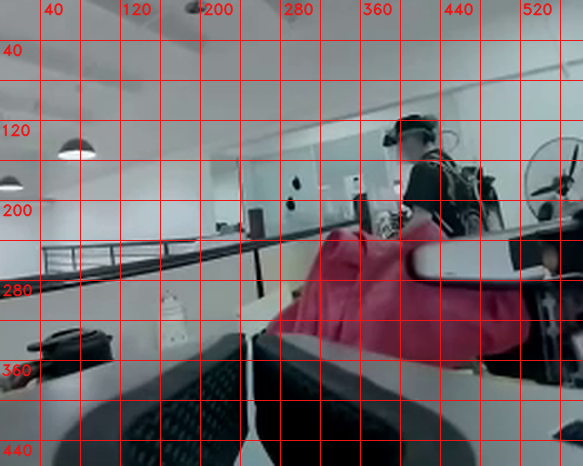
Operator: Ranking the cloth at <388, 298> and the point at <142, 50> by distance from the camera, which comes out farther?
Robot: The point at <142, 50>
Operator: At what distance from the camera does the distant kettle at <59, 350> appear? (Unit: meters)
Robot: Approximately 0.384 metres
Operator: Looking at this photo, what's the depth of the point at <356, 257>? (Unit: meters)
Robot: Approximately 0.205 metres
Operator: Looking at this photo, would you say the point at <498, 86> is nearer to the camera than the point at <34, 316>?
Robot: No
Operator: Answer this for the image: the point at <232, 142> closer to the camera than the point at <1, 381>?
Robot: No
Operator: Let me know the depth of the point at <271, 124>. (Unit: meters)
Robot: Approximately 4.038 metres
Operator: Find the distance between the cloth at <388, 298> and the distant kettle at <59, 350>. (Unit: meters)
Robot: Approximately 0.414 metres
